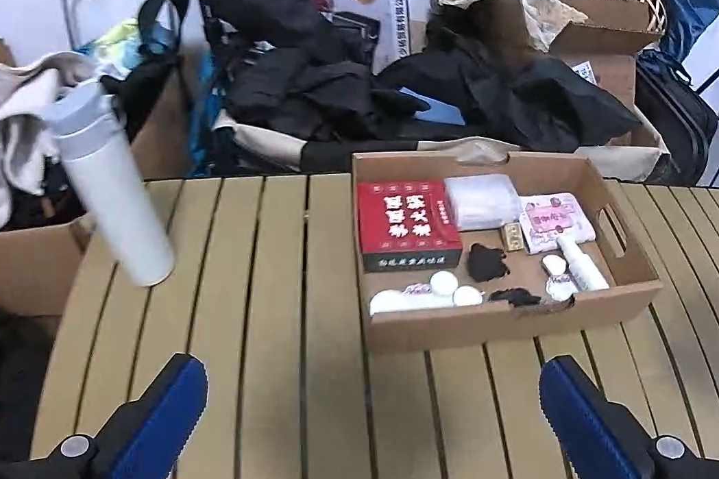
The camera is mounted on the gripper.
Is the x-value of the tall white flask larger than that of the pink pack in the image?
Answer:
no
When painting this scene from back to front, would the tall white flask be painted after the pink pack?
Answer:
yes
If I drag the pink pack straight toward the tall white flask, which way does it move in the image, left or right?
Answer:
left
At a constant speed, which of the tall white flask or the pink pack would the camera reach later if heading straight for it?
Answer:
the pink pack
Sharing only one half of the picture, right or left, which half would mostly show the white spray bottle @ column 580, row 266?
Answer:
right
